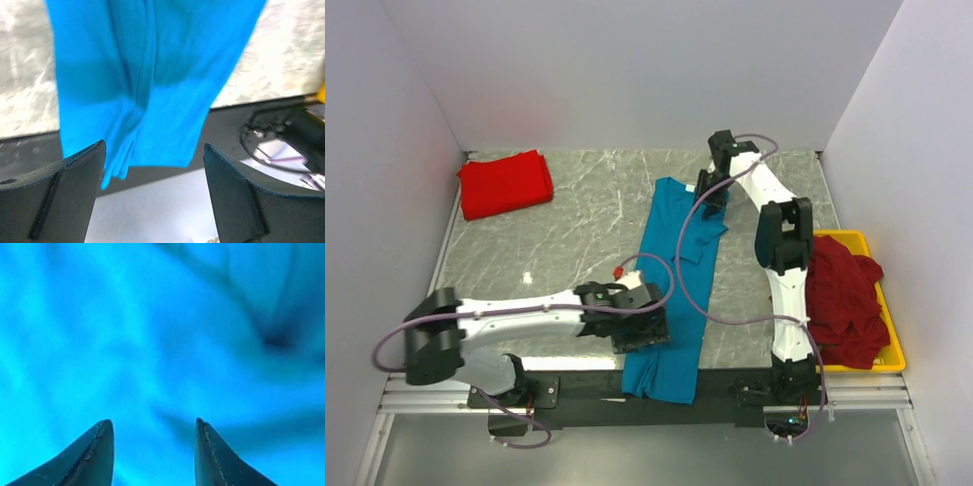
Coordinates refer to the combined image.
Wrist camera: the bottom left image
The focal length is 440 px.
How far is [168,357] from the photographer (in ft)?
0.60

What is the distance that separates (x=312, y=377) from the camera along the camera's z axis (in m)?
0.16

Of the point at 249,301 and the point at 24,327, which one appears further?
the point at 24,327

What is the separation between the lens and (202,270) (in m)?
0.15

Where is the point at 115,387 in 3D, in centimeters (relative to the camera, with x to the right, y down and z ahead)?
(-2.2, 1.1, 20.7)

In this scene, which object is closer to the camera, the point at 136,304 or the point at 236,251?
the point at 236,251

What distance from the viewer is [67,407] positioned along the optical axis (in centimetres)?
23.1

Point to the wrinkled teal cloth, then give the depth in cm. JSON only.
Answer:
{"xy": [171, 280], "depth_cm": 15.8}

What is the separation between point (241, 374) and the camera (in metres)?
0.17

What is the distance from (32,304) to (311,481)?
0.15 metres

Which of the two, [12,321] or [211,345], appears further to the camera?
[12,321]

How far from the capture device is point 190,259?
150 mm

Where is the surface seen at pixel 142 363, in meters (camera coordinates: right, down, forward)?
(-0.009, -0.001, 0.191)

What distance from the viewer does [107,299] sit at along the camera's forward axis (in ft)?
0.57

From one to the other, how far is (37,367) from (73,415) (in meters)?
0.04

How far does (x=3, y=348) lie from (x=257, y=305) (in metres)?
0.13

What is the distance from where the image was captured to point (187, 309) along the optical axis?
0.16m
